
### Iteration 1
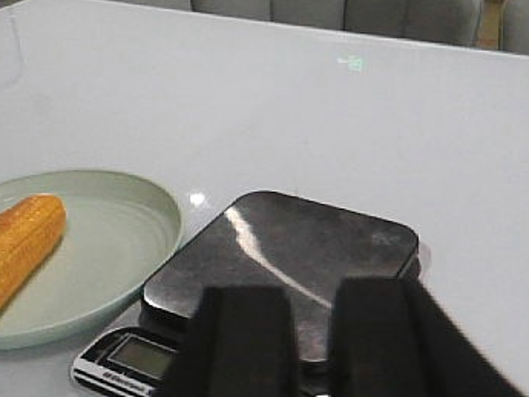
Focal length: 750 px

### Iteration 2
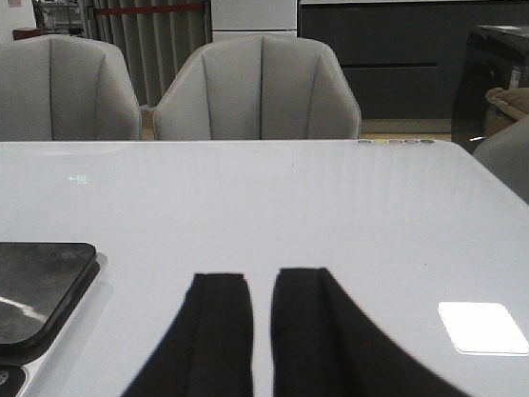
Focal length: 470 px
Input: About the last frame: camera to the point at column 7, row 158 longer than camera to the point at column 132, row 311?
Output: Yes.
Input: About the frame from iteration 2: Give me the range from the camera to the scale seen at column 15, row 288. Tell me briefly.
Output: I'd say 39.1 cm.
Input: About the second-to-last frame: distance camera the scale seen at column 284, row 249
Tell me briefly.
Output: About 48.3 cm from the camera.
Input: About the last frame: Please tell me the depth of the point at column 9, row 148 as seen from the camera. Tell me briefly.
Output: Somewhere near 85.9 cm.
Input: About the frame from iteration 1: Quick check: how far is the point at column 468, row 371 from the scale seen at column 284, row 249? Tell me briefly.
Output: My estimate is 39.5 cm.
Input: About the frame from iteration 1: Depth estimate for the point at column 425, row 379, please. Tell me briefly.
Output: The depth is 9.2 cm.
